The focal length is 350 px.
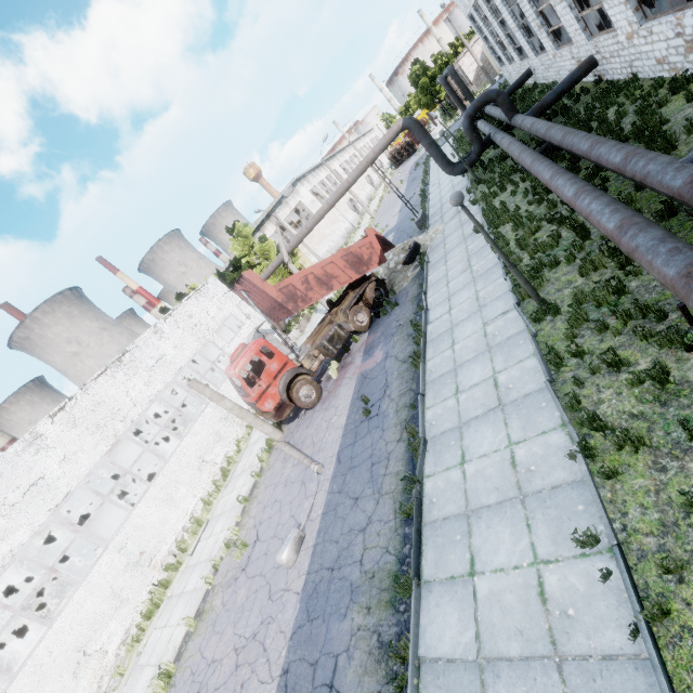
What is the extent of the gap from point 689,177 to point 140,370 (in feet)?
70.3

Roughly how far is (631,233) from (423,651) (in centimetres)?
730

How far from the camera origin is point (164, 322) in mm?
21078

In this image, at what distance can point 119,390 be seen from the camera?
56.9ft

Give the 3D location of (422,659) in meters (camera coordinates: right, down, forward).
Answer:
(1.11, 4.55, 5.03)

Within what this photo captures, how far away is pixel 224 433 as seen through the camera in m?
20.0

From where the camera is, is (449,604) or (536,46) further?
(536,46)

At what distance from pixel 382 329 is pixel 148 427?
30.5 m

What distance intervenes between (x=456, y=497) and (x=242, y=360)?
32.0 ft

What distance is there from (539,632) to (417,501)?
2.87 m

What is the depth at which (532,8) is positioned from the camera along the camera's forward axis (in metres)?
17.0

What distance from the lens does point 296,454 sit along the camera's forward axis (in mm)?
12375

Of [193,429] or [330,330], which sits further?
[193,429]

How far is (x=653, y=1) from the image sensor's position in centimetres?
1072

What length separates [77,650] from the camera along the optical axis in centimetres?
1204

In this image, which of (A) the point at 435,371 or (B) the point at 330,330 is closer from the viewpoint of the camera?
(A) the point at 435,371

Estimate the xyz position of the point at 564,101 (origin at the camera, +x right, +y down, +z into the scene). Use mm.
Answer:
(10941, -12298, 17375)

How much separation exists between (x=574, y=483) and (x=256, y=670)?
24.6ft

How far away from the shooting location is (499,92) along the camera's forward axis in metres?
17.2

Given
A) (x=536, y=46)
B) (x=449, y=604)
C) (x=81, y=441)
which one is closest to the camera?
(x=449, y=604)

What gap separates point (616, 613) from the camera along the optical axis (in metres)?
3.86

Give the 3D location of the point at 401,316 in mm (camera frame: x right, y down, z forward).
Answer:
(2270, -1236, 14383)

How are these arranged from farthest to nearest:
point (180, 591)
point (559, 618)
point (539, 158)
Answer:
point (180, 591) → point (539, 158) → point (559, 618)
